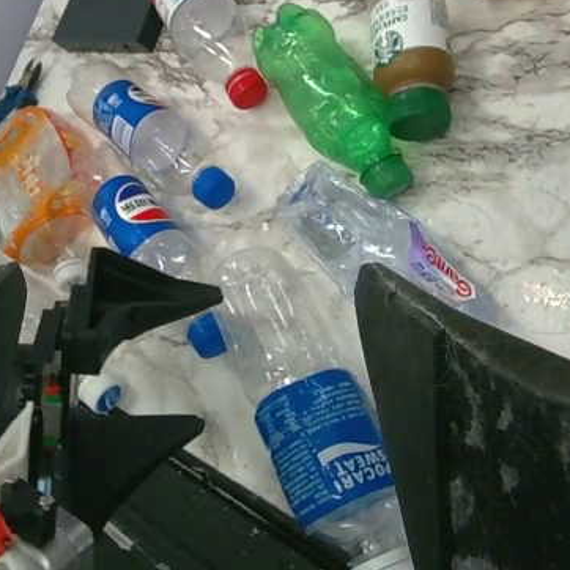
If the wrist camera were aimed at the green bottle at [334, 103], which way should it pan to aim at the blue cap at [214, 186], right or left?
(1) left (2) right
(1)

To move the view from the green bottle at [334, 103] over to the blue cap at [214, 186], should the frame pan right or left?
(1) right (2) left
(2)

